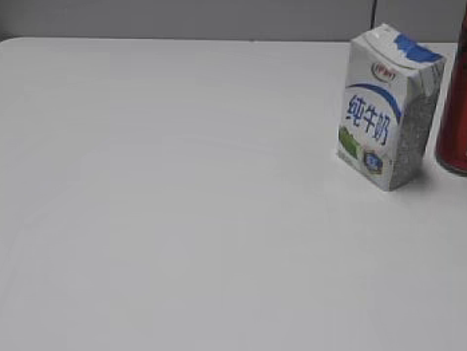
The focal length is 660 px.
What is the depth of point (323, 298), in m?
0.43
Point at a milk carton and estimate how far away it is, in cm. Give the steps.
Pixel: (392, 73)
Endpoints: (370, 178), (402, 34)
Apparent size = sqrt((402 - 370)^2 + (178 - 34)^2) = 148 px
Real size: about 10.8 cm
Depth = focal length * real size / apparent size = 660 * 10.8 / 148 = 48.2 cm
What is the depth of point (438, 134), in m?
0.53
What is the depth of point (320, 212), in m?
0.49
